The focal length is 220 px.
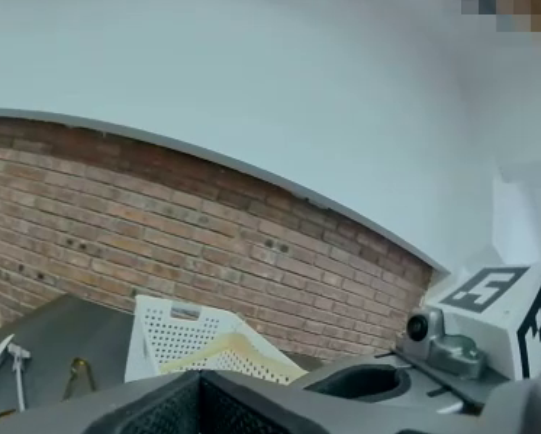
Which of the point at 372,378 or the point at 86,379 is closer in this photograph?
the point at 372,378

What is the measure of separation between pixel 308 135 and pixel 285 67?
304mm

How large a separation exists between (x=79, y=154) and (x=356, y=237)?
4.220ft

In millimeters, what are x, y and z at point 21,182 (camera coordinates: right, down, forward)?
(-992, -216, 543)

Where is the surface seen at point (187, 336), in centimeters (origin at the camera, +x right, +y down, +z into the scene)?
(-18.6, 28.5, 44.6)

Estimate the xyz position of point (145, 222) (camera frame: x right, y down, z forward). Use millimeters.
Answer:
(-465, 8, 742)

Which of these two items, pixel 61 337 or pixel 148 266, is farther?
pixel 148 266

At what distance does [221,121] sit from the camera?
754 mm

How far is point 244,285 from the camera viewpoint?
871mm

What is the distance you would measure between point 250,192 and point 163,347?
668 millimetres

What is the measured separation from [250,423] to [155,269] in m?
0.82

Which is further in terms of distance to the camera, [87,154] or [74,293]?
[87,154]

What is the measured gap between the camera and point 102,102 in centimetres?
60.4

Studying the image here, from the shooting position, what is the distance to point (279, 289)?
3.048ft

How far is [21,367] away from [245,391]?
0.50 metres

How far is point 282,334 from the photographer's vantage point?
0.92 metres

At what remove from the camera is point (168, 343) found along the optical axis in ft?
1.36

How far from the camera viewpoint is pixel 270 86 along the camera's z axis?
0.84 meters

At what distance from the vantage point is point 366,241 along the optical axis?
112.8 centimetres

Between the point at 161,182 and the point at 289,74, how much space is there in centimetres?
67.0

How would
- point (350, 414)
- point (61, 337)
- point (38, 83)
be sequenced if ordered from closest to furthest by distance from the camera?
point (350, 414), point (61, 337), point (38, 83)

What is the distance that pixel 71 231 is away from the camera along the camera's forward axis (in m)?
0.62

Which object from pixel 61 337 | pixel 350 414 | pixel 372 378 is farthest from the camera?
pixel 61 337
